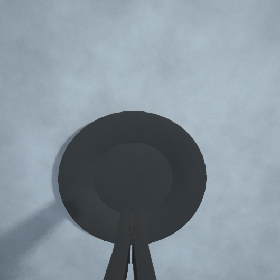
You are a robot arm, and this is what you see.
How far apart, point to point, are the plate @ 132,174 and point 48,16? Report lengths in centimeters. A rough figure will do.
about 19 centimeters

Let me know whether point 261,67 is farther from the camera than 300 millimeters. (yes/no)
no

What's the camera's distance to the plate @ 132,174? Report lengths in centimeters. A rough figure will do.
about 21 centimeters

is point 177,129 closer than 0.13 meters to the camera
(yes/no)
no

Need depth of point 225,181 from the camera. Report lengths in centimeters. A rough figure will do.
about 22 centimeters

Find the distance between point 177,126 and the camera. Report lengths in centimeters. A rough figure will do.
about 18 centimeters

